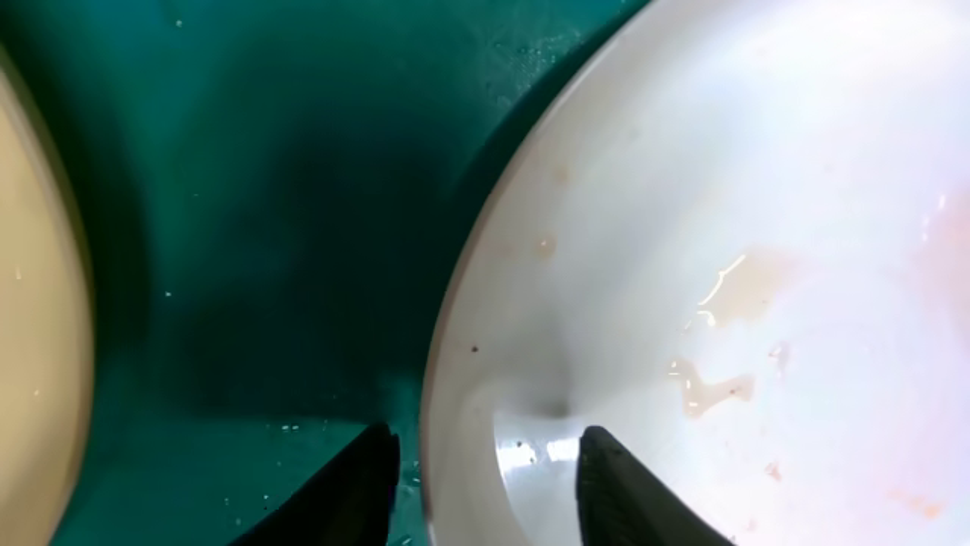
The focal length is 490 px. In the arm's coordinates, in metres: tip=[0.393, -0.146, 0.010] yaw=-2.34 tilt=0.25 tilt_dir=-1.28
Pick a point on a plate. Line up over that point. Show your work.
Plate: pixel (708, 298)
Going straight down, the gripper lands at: (478, 425)
Gap right in the image ≈ 0.050 m
Gap up in the image ≈ 0.026 m
Image right, in the arm's axes = (cos(yaw), sin(yaw)) = (cos(-2.34), sin(-2.34)) = (-0.696, -0.718)
Image up, in the arm's axes = (-sin(yaw), cos(yaw)) = (0.718, -0.696)
Move = gap right × image right + gap up × image up = 0.050 × (-0.696, -0.718) + 0.026 × (0.718, -0.696) = (-0.016, -0.054) m
Target = tip + move = (0.393, -0.146) + (-0.016, -0.054) = (0.377, -0.200) m
Distance to move = √((-0.016)² + (-0.054)²) = 0.056 m
Lined up to begin with (within 0.02 m)? 0.056 ≥ 0.02, so no
